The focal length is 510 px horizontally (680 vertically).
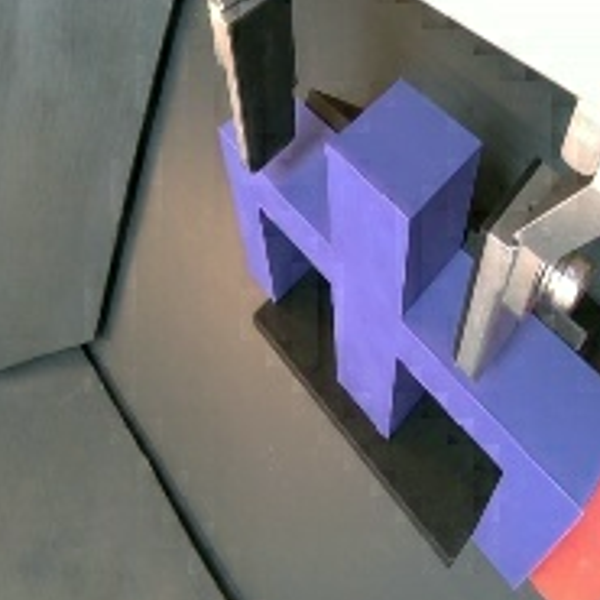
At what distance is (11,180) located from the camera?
34.5 centimetres

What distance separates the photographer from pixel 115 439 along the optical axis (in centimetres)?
36.9

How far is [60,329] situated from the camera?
38.3 centimetres

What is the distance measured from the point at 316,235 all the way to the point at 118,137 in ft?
0.693

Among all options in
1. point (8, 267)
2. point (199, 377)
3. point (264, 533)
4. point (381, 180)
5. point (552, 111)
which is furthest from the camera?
point (8, 267)

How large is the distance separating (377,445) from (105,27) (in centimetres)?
24.5

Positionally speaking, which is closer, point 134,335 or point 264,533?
point 264,533

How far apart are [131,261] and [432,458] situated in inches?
9.76

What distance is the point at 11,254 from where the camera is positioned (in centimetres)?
36.3

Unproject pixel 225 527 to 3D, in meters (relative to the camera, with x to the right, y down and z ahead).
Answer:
(-0.047, 0.108, 0.319)

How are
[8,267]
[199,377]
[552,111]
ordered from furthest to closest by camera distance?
[8,267] → [199,377] → [552,111]

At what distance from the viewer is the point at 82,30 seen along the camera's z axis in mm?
313

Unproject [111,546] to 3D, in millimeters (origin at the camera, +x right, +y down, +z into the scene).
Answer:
(-124, 123, 336)

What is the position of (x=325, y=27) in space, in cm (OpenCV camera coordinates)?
(1.3, -9.9, 25.2)

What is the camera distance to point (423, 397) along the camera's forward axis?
214 mm

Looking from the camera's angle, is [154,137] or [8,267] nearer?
[154,137]

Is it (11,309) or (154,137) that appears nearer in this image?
(154,137)

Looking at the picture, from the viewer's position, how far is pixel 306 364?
225mm

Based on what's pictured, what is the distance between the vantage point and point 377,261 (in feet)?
0.478

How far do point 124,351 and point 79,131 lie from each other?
4.63 inches

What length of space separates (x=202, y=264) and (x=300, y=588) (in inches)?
6.15

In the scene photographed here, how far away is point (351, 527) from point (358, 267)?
0.455 feet

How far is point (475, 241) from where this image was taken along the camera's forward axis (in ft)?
0.527
